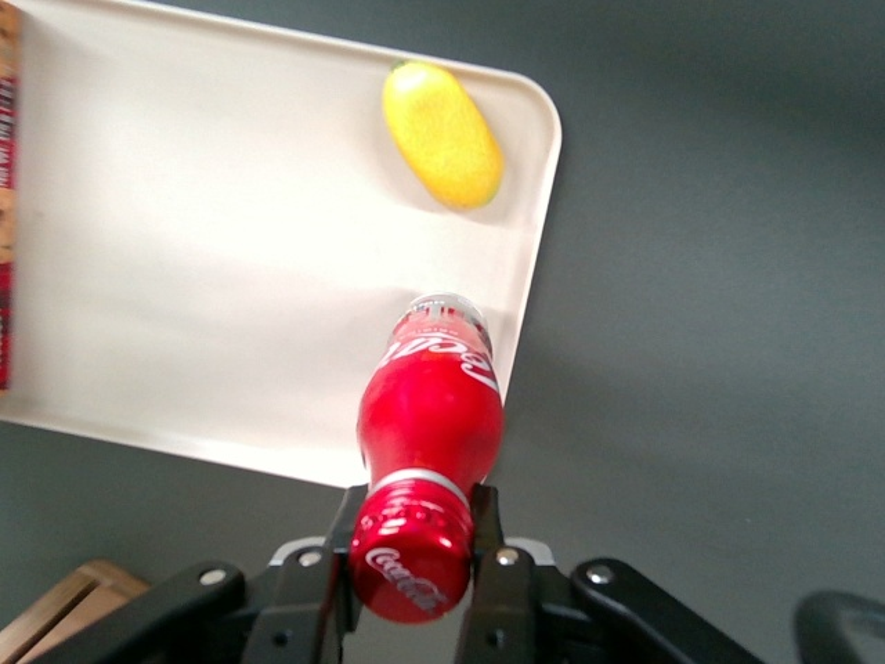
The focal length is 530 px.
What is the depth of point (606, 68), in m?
0.303
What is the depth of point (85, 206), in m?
0.327
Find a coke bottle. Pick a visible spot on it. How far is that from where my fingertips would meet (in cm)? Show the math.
Where the fingertips would meet: pixel (415, 515), depth ~ 15.5 cm
Coke bottle: pixel (432, 414), depth ~ 15.7 cm
Forward = object depth - fingertip depth = 15.7 - 15.5 = 0.2 cm
Right of the fingertips ~ 0.5 cm
Down from the fingertips ~ -2.9 cm
Distance = sqrt(forward**2 + right**2 + down**2) = sqrt(0.2**2 + 0.5**2 + (-2.9)**2) = 2.9 cm
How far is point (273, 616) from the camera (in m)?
0.087
